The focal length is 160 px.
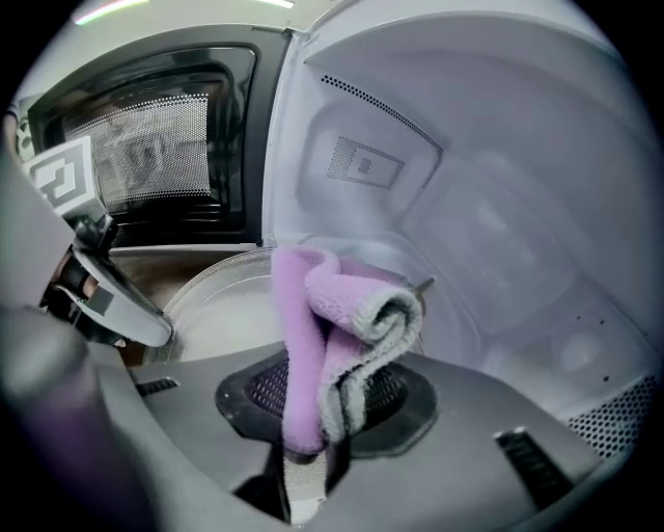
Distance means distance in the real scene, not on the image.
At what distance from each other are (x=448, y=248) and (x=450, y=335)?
15.0cm

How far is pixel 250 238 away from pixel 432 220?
310 millimetres

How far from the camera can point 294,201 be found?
0.564 feet

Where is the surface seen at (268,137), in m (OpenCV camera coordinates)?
(-0.060, -0.116, 0.116)

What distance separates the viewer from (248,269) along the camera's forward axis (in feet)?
0.475

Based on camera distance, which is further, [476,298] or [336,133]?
[476,298]

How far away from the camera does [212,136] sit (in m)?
0.101

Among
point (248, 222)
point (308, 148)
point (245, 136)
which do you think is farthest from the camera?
point (248, 222)

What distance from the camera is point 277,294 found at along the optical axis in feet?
0.311

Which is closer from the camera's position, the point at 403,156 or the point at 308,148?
the point at 308,148

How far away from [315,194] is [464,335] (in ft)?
0.957

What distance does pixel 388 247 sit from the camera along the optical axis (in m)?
0.264

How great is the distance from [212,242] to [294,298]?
0.172 metres

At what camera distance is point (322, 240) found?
0.216m

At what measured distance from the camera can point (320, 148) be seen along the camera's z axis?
15.7cm

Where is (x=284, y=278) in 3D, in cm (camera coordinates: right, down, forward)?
(-3.1, 1.0, 9.8)

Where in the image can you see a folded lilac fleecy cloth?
[333,311]

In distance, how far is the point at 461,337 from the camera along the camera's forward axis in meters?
0.176
